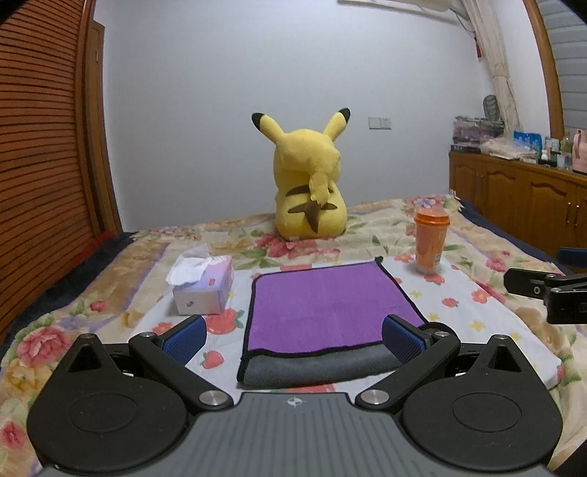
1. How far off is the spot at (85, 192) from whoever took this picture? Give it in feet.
2.4ft.
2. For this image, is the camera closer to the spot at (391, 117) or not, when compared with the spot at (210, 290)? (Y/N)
N.
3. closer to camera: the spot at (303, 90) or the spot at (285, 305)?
The spot at (285, 305).
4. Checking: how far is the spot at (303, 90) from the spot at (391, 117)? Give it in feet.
2.1ft.
